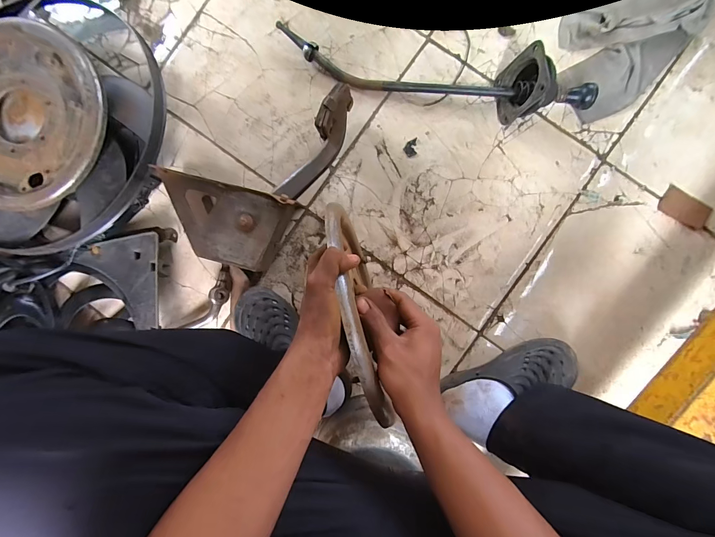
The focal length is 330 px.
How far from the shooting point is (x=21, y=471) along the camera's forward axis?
223 millimetres

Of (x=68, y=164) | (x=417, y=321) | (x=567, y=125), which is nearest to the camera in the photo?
(x=417, y=321)

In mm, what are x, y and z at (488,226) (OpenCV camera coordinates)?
(243, -78, 607)

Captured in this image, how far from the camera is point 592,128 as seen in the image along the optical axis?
59.3 cm

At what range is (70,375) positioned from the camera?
0.263 metres

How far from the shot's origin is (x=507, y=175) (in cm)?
60.6

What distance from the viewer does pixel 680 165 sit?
0.589 meters

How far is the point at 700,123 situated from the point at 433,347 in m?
0.674

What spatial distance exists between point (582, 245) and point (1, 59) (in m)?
1.008

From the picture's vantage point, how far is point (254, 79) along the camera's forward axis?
61.6 cm

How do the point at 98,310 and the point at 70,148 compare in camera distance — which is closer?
the point at 70,148

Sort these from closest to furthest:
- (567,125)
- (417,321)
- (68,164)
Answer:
1. (417,321)
2. (68,164)
3. (567,125)

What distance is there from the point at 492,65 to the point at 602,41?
181 mm

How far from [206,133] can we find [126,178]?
16.6cm

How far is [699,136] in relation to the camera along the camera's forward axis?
58.4cm

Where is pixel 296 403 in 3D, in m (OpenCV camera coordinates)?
(-0.055, 0.122, 0.294)

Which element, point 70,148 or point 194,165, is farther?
point 194,165

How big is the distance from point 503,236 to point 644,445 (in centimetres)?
35.5

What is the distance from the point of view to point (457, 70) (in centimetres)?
60.1

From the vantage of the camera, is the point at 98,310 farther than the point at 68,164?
Yes

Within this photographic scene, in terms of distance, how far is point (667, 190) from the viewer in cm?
58.9

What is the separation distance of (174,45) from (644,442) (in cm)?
94.5

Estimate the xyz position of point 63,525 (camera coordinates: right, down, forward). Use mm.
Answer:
(-216, 189, 241)
